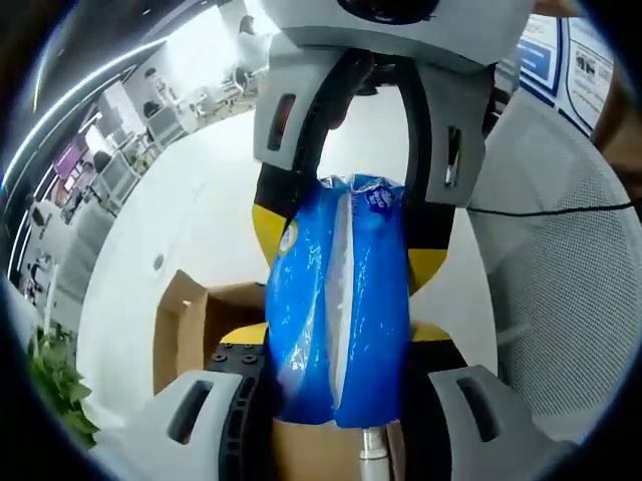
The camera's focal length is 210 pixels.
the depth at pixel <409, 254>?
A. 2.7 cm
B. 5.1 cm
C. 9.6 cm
C
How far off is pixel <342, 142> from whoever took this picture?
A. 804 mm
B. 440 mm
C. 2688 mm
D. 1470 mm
B
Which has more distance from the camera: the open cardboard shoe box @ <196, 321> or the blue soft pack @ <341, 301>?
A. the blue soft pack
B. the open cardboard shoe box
B
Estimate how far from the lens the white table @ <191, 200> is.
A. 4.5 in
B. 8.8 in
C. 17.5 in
C
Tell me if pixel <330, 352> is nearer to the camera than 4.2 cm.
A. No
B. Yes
A
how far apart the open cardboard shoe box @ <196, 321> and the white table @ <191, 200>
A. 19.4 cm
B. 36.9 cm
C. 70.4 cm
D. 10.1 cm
B
